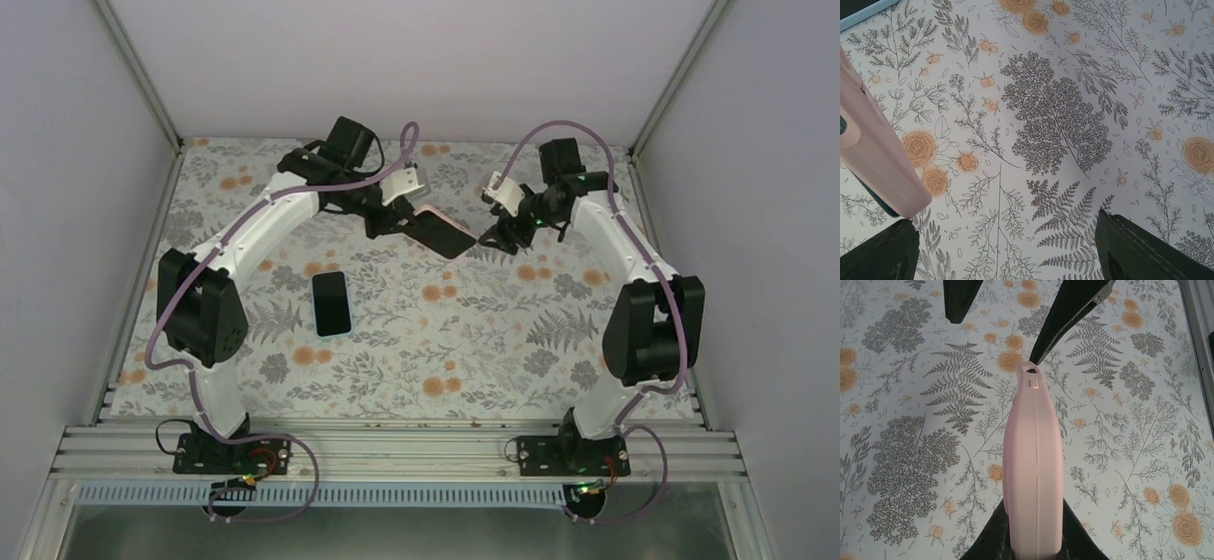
the case @ (846,117) depth from viewpoint = 64 mm
3D dist the spot at (1198,23) to the case @ (846,117) = 397 mm
depth of the spot at (1186,93) = 302 mm
measured distance the spot at (1066,184) to the spot at (1173,84) = 174 mm
closest between the spot at (1198,23) and the spot at (1015,152) = The spot at (1015,152)
estimated depth of the spot at (1066,184) = 263 mm
distance camera to the spot at (949,103) = 271 mm
